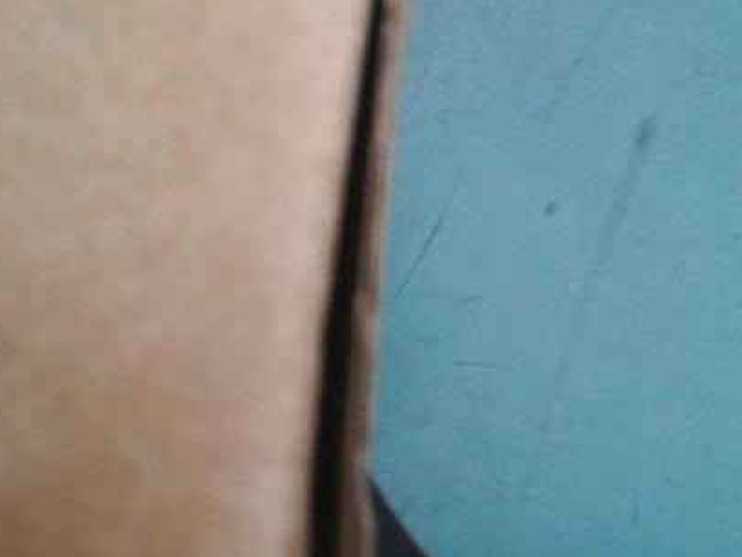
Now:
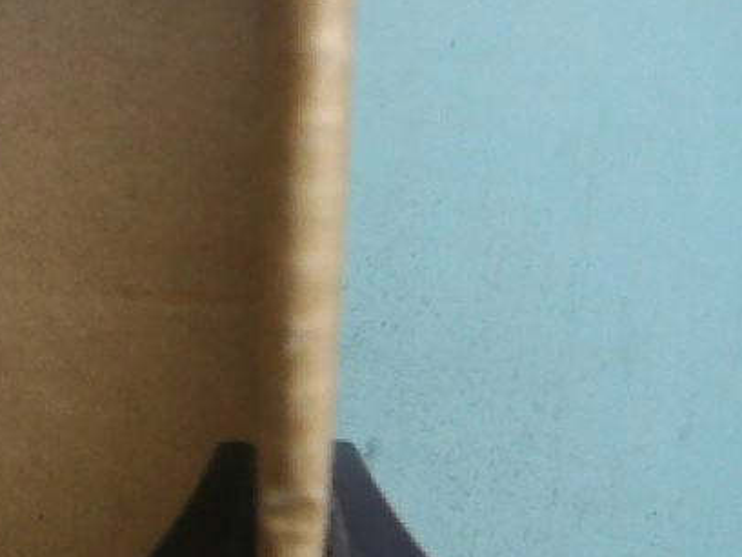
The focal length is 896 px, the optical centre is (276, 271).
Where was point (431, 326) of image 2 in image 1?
out of view
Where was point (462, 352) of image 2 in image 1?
out of view
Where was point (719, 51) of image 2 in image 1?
out of view
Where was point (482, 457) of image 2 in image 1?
out of view
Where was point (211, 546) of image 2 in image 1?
on the gripper
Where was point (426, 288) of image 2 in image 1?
out of view
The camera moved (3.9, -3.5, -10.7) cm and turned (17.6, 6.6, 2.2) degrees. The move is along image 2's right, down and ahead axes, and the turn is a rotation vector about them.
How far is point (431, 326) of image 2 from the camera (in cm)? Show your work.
Same point in image 1: out of view, so can't triangulate
Estimated depth: about 42.4 cm
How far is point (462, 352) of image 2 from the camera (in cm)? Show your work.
Same point in image 1: out of view, so can't triangulate
Estimated depth: about 42.3 cm
